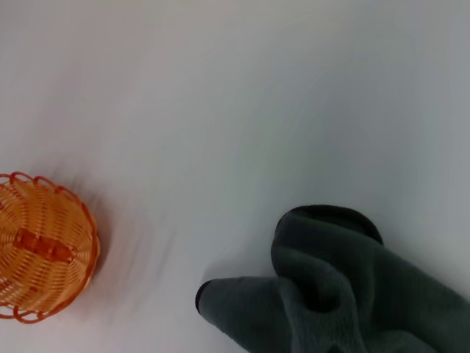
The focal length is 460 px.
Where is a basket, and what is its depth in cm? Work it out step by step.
Pixel: (49, 243)
Endpoints: (49, 181), (49, 315)
Size in the image = 315 − 181 = 134 px
Physical size ≈ 11.9 cm
Depth = focal length × physical size ÷ size in the image = 460 × 11.9 ÷ 134 = 40.9 cm
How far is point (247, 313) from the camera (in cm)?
28.8
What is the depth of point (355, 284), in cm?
29.8
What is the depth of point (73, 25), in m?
0.44
